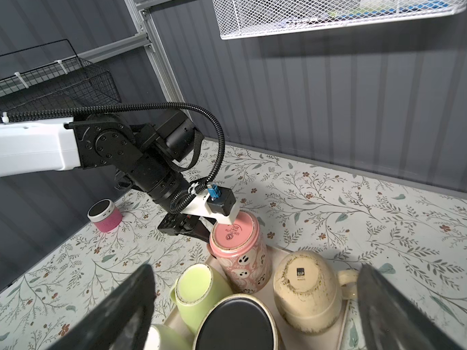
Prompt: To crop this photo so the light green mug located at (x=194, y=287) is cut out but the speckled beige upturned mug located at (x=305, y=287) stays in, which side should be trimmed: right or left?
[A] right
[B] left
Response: B

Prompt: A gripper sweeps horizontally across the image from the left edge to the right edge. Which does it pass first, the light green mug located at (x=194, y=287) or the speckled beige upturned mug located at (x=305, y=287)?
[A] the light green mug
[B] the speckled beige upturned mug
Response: A

